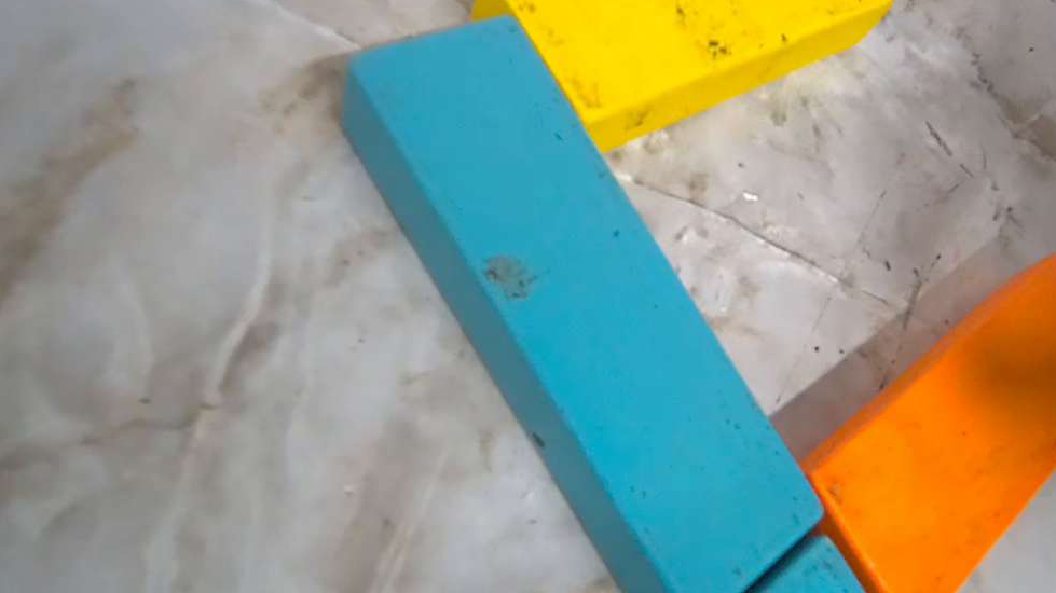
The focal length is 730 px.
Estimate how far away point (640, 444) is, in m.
0.10
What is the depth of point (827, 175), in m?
0.15
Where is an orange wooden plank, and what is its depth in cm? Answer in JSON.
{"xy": [935, 466], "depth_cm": 11.9}
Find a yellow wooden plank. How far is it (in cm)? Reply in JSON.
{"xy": [670, 16], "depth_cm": 12.3}
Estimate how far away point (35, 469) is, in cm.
8.2
